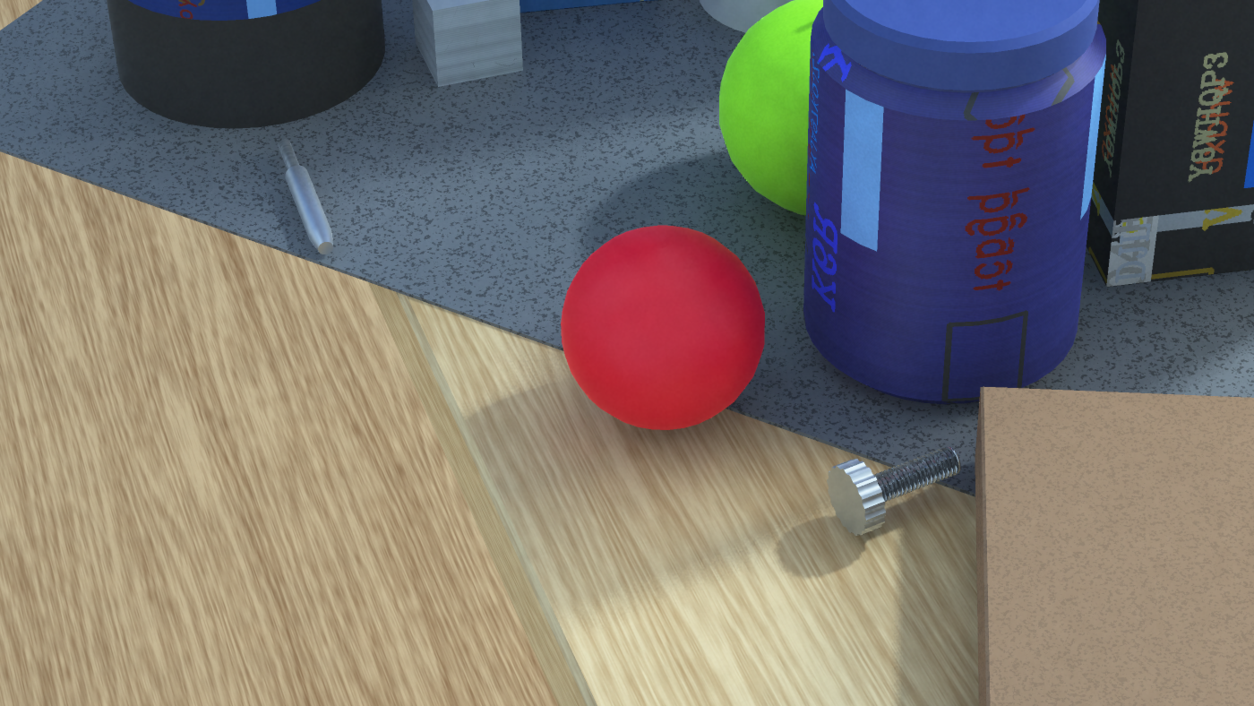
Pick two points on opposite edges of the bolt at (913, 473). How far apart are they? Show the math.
Actual span ≈ 3.6 cm
Edge pixels: (833, 506), (958, 456)
Span in the image = √((958 − 833)² + (506 − 456)²) = 135 px
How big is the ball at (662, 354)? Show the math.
Actual span ≈ 5.4 cm
Edge pixels: (662, 226), (662, 429)
Span in the image = 429 − 226 = 203 px
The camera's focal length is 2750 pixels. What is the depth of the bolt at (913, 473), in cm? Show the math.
Depth = focal length × actual span ÷ span in the image = 2750 × 3.6 ÷ 135 = 73.3 cm
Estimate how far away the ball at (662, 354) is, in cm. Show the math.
Depth = focal length × actual span ÷ span in the image = 2750 × 5.4 ÷ 203 = 73.2 cm
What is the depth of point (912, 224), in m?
0.715
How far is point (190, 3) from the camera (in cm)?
84.4
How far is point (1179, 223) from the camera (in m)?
0.786
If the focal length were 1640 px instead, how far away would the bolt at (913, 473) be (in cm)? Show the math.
Depth = focal length × actual span ÷ span in the image = 1640 × 3.6 ÷ 135 = 43.7 cm
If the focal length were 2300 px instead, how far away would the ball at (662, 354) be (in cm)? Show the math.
Depth = focal length × actual span ÷ span in the image = 2300 × 5.4 ÷ 203 = 61.2 cm
